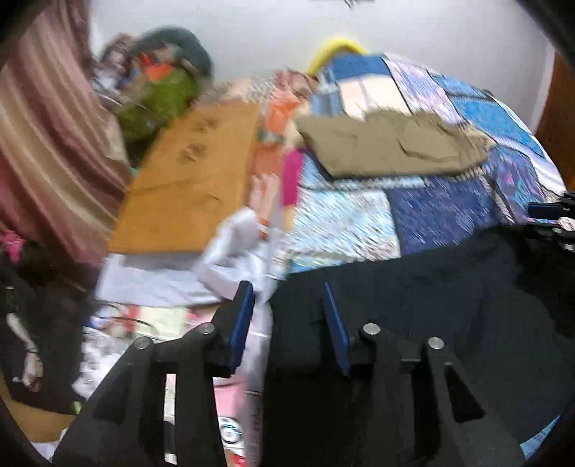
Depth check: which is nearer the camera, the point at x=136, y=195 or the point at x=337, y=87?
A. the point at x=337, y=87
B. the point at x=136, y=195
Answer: B.
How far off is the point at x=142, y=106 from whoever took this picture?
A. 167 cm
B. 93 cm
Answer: B.
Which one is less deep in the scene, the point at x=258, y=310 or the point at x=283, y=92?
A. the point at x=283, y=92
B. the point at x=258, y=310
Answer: B.
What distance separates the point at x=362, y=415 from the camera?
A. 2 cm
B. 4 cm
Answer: B.
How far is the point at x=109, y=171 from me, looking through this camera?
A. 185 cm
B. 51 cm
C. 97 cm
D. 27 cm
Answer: C.
